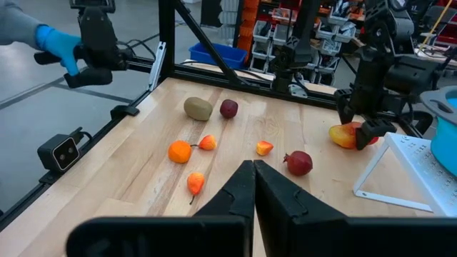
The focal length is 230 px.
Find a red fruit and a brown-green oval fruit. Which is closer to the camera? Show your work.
Red fruit: pixel (298, 160), depth ~ 43.6 cm
Brown-green oval fruit: pixel (197, 107), depth ~ 54.3 cm
Compare the depths: 43.6 < 54.3
Closer to the camera: red fruit
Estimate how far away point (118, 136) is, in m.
0.47
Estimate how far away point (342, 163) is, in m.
0.50
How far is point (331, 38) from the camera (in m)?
2.01
